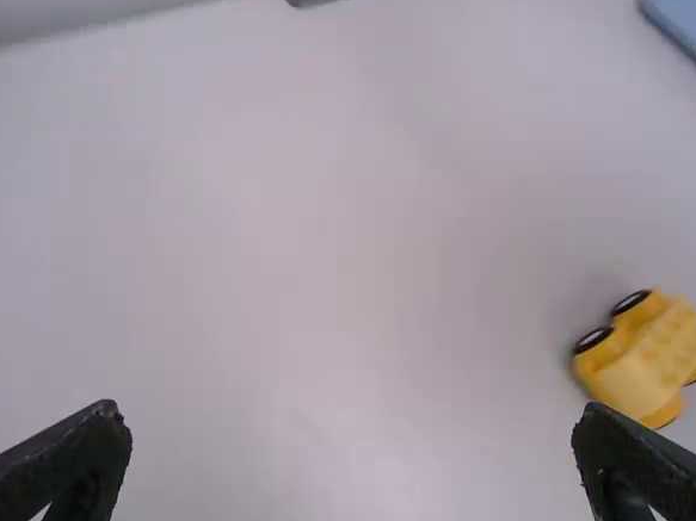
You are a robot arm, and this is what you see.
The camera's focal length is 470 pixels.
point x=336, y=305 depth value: 270 mm
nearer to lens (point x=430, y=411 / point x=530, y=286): Point x=430, y=411
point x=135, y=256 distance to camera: 250 mm
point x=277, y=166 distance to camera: 302 mm
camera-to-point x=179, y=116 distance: 298 mm
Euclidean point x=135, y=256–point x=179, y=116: 103 mm
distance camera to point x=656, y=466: 71 mm
